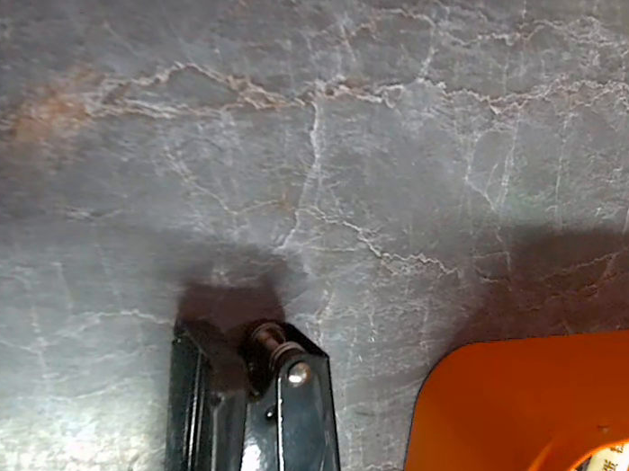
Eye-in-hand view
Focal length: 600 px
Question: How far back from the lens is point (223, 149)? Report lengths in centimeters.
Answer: Point (223, 149) sits about 15.7 cm away.

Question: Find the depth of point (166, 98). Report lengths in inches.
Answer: Roughly 5.9 in from the viewpoint.

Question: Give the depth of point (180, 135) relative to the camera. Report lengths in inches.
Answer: That's 6.0 in.

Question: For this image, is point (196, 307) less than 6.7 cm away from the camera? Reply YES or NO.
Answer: NO

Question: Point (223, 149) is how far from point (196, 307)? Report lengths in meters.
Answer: Roughly 0.040 m in a straight line.

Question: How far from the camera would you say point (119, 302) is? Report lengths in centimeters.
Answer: Estimated at 15.7 cm.

